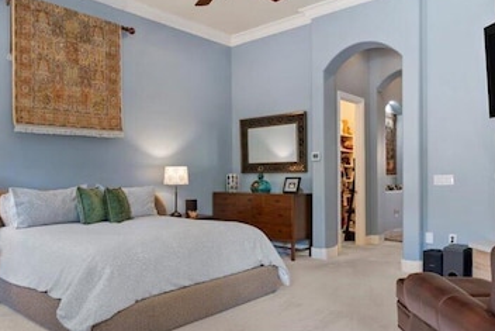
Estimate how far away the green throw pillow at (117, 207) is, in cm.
422.3
